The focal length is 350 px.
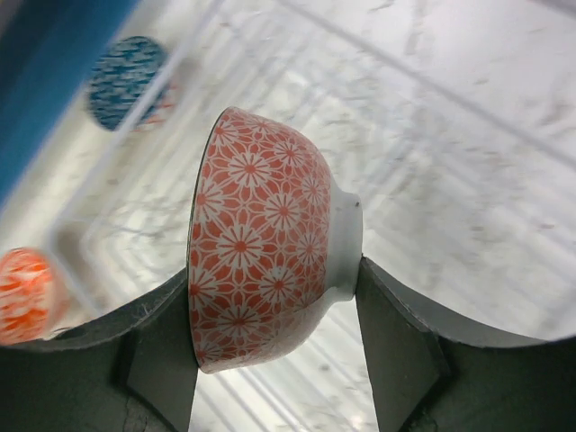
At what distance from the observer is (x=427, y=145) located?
0.344m

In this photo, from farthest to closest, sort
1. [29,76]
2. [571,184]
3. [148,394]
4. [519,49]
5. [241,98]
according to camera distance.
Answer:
[29,76] > [241,98] > [519,49] > [571,184] > [148,394]

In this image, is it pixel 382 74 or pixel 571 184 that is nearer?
pixel 571 184

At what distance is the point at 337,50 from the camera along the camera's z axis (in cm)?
38.9

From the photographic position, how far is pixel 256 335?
11.5 cm

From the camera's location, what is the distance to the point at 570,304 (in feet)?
0.949

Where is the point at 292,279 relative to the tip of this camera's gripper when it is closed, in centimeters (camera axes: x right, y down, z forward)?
(0.4, -0.1, -3.6)

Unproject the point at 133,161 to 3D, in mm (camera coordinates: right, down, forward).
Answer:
(-198, -72, 454)

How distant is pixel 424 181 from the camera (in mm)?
340

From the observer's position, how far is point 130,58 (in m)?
0.414

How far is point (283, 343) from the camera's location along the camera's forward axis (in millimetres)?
124

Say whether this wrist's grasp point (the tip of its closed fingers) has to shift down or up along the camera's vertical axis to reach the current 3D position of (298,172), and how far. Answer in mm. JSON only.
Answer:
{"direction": "up", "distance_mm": 36}

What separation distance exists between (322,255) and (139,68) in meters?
0.389

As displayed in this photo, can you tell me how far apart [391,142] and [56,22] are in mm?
532

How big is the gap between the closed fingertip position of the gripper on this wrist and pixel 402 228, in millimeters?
223

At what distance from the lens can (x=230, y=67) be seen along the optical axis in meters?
0.429

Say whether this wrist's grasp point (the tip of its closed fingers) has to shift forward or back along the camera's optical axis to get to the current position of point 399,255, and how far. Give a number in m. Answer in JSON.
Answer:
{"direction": "forward", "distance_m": 0.188}

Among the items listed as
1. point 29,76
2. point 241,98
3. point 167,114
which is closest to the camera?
point 241,98

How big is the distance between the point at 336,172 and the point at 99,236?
12.41 inches

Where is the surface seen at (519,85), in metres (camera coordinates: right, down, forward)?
(0.219, -0.123, 0.326)

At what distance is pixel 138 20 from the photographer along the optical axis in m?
0.490

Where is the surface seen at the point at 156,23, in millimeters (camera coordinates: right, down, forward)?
(-179, -265, 478)

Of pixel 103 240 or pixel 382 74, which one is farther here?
pixel 103 240

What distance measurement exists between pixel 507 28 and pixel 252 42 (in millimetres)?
271

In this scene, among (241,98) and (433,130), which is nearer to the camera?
(433,130)

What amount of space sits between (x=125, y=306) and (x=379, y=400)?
0.081 meters

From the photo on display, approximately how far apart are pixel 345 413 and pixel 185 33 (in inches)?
19.05
